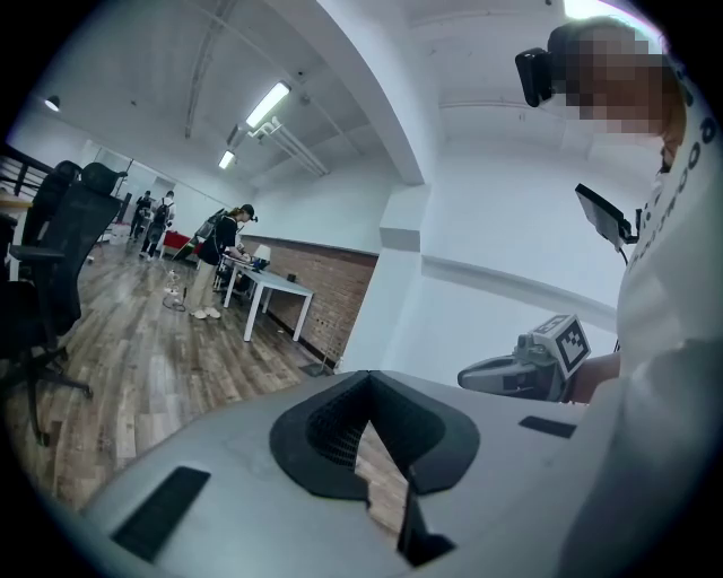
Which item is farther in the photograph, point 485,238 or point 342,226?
point 342,226

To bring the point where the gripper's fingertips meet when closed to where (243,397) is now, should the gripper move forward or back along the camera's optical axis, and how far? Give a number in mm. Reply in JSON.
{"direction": "forward", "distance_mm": 809}

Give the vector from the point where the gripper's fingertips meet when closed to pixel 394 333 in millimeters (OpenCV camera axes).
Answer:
(252, 352, 1348)

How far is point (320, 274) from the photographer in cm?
238.0

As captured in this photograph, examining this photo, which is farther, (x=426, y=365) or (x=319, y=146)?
(x=319, y=146)

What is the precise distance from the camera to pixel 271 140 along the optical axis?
7.601 feet

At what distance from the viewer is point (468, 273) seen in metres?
1.403

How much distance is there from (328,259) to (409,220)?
51.84 inches

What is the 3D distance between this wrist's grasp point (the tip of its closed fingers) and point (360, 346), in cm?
155.0

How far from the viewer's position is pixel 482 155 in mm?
1382

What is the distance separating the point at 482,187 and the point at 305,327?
2.680 meters

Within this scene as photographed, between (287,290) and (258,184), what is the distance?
4738 millimetres

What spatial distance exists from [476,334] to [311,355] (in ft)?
6.106

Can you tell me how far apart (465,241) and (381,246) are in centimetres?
84.2

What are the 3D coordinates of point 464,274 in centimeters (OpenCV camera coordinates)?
(89.8, -11.4, 141.6)

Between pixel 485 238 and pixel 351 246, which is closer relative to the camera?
pixel 485 238

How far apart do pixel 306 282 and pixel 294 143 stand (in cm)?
226.2

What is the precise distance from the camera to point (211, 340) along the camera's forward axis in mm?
1349

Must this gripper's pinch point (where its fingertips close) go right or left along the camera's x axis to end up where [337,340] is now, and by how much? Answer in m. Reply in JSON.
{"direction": "left", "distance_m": 0.341}

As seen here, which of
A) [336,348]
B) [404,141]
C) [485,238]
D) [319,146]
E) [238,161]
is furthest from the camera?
[238,161]

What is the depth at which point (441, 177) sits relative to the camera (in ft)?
5.193

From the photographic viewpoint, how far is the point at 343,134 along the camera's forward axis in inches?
79.26

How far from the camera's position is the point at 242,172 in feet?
12.423

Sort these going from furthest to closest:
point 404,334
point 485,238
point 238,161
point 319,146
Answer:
1. point 238,161
2. point 319,146
3. point 404,334
4. point 485,238

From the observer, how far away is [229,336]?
1.589 m

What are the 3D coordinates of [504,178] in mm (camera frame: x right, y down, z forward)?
(1364, -1068, 1231)

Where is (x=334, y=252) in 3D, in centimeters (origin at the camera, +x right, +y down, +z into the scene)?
(-41.9, -49.1, 233.1)
